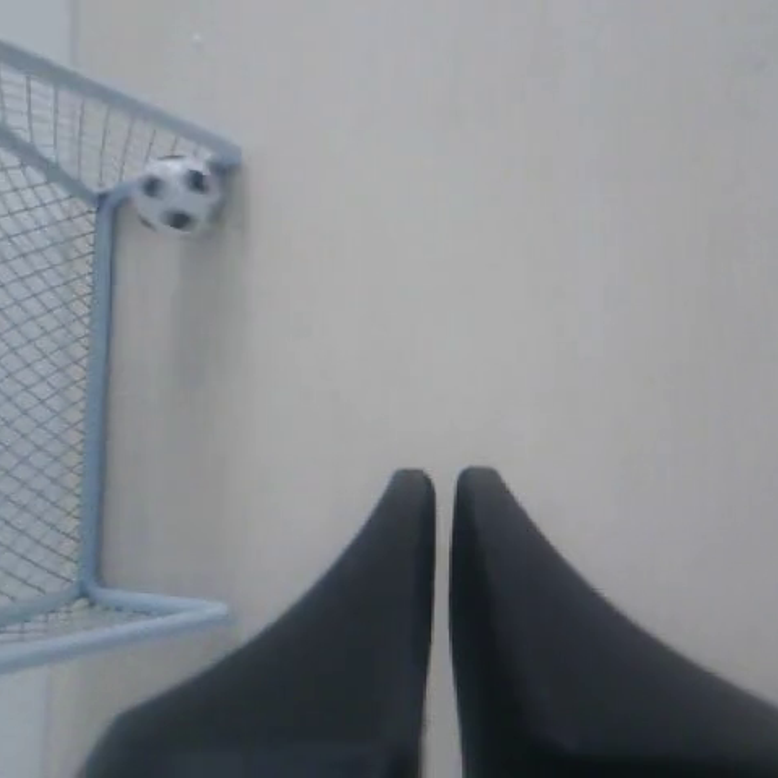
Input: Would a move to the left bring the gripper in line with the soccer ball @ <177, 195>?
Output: Yes.
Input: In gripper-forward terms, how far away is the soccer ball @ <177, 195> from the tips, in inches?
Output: 10.2
